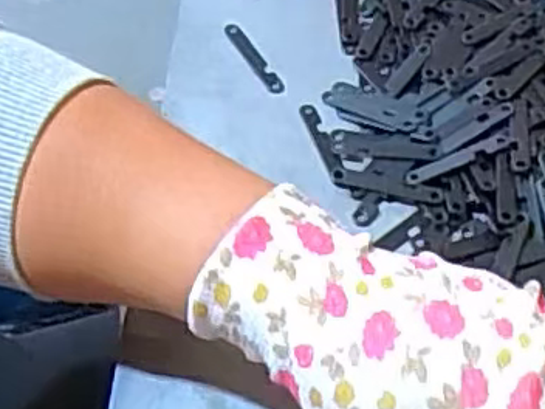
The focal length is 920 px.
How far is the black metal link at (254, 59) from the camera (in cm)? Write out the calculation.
Edge pixels: (226, 24), (280, 94)
Real size ≈ 4.6 cm
Apparent size = sqrt((280 - 226)^2 + (94 - 24)^2) = 88 px
Depth = focal length * real size / apparent size = 920 * 4.6 / 88 = 48.1 cm
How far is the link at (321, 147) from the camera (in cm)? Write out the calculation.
Edge pixels: (302, 105), (340, 180)
Real size ≈ 4.1 cm
Apparent size = sqrt((340 - 302)^2 + (180 - 105)^2) = 84 px
Depth = focal length * real size / apparent size = 920 * 4.1 / 84 = 44.9 cm
